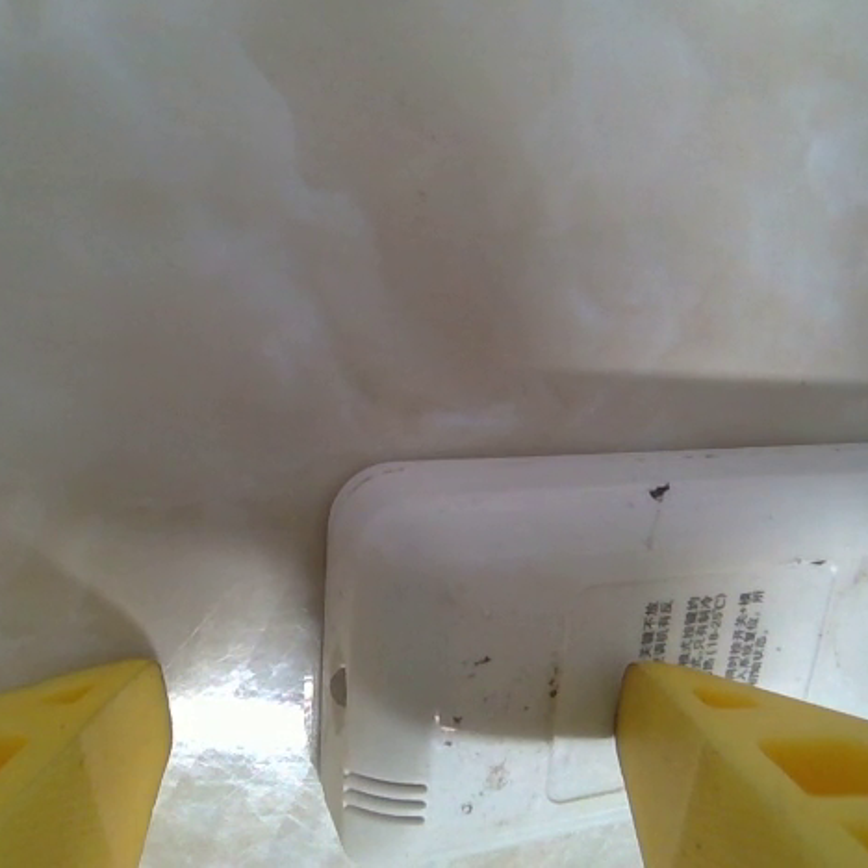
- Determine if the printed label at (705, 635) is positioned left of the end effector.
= No
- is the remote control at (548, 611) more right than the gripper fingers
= Yes
